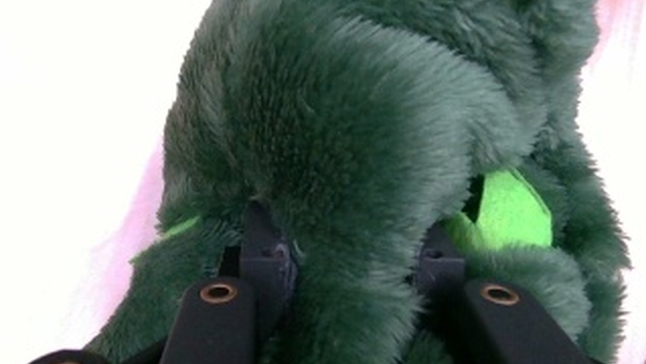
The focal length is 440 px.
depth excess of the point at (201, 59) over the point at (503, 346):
0.034 meters
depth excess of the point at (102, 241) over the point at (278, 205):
0.076 meters
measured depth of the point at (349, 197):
0.078 meters
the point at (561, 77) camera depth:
0.088 meters
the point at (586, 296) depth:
0.092 meters
